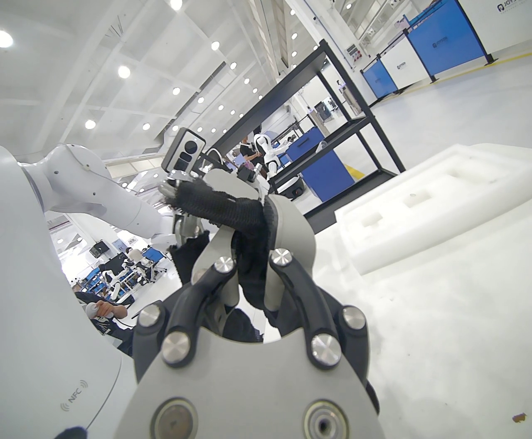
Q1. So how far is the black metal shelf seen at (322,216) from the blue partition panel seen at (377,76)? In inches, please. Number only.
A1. 199.4

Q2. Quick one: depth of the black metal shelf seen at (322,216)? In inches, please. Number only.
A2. 48.1

